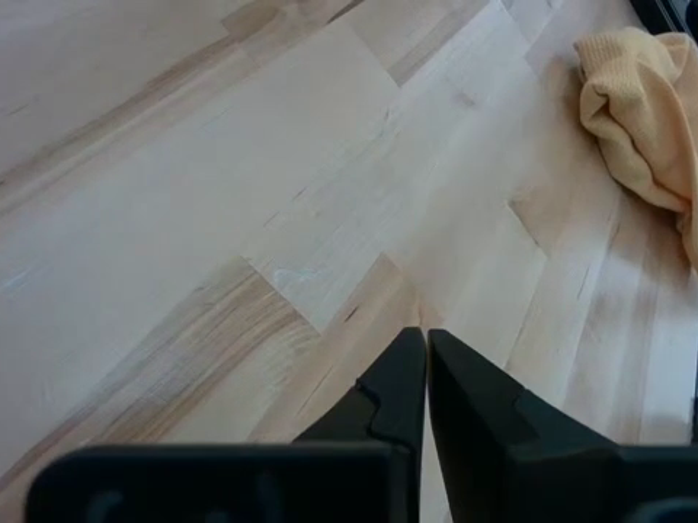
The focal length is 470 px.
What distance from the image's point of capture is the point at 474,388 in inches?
2.83

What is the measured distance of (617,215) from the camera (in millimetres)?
329

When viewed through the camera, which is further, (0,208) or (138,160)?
(138,160)

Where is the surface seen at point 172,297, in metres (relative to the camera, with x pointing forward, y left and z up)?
(0.145, 0.053, -0.011)

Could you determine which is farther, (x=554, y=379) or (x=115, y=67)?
(x=554, y=379)

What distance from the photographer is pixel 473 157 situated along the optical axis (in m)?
0.247

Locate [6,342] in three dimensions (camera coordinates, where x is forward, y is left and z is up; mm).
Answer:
(121, 84, -20)

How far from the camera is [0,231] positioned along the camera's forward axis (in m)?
0.126

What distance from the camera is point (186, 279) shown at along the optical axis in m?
0.149

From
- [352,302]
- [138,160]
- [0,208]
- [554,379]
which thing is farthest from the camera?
[554,379]

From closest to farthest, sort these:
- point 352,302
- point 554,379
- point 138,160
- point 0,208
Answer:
point 0,208 → point 138,160 → point 352,302 → point 554,379

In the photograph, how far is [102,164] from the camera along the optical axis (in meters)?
0.144

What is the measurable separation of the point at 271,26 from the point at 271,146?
5.3cm

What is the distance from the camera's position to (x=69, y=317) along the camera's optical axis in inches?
5.11

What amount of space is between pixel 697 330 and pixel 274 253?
372 mm

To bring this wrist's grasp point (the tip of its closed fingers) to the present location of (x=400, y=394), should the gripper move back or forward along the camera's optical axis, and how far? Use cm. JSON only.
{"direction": "back", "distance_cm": 3.7}

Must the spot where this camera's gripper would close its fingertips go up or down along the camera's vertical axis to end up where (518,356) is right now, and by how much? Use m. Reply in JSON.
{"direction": "down", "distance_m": 0.027}

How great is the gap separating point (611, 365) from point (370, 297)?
0.183 metres

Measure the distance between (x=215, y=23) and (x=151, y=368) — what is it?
0.410 ft

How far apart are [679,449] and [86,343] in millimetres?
136

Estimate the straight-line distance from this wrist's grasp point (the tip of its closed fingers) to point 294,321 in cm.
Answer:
6.8

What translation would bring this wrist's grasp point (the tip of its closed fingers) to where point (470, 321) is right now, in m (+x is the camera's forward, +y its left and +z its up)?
(0.107, -0.038, -0.007)

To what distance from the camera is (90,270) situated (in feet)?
0.444

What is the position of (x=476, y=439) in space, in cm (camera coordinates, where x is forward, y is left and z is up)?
(6.4, -1.8, -2.5)

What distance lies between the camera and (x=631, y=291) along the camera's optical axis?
0.314 meters

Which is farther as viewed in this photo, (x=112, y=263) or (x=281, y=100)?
(x=281, y=100)

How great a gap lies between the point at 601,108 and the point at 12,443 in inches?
14.77
